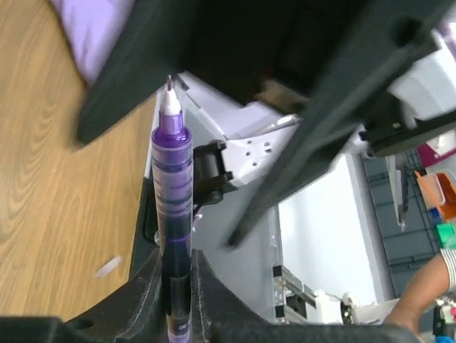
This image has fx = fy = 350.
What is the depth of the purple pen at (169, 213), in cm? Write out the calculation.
Real size ≈ 1.0 cm
Opposite edges: (157, 213), (192, 213)
Apparent size = 192 - 157 = 35 px
Depth = focal length * real size / apparent size = 350 * 1.0 / 35 = 10.0 cm
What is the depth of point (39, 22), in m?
0.50
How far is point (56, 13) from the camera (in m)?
0.53
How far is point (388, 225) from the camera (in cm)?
221.1
